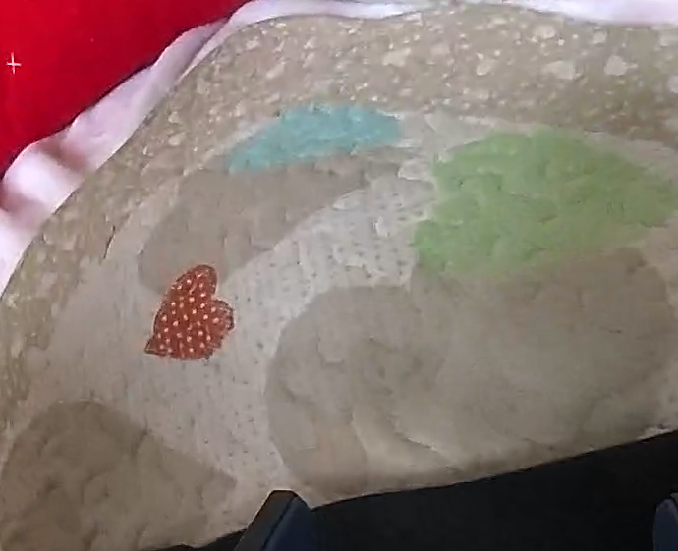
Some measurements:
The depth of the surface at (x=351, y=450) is 17.8 cm.
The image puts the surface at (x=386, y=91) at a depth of 28.4 cm.
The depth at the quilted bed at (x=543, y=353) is 16.5 cm.
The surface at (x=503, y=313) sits 17.8 cm from the camera.
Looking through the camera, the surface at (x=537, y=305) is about 17.4 cm away.
